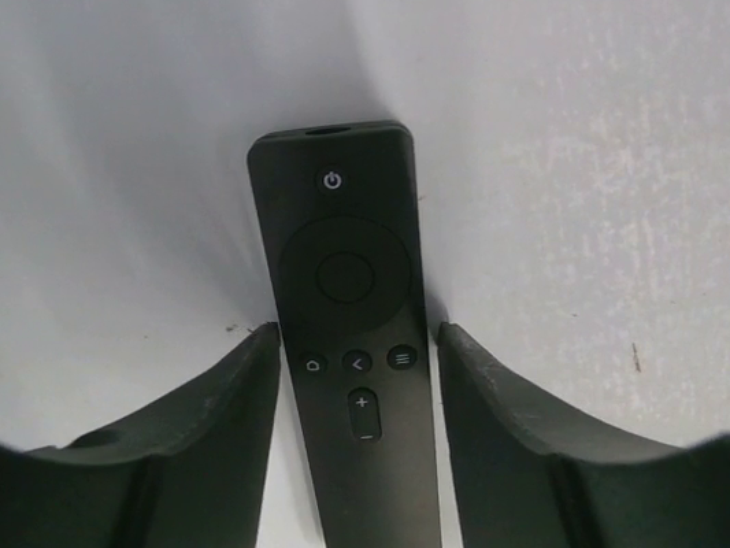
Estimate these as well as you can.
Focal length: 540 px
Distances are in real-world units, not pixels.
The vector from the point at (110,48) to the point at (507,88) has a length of 89 millimetres.
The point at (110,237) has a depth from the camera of 138 millimetres.
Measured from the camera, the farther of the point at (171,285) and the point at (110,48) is the point at (171,285).
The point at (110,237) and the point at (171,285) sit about 20 millimetres from each other.
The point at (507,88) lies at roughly 119 millimetres from the camera.
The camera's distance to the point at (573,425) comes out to 80 millimetres.
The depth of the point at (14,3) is 112 millimetres.
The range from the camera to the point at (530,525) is 70 millimetres.
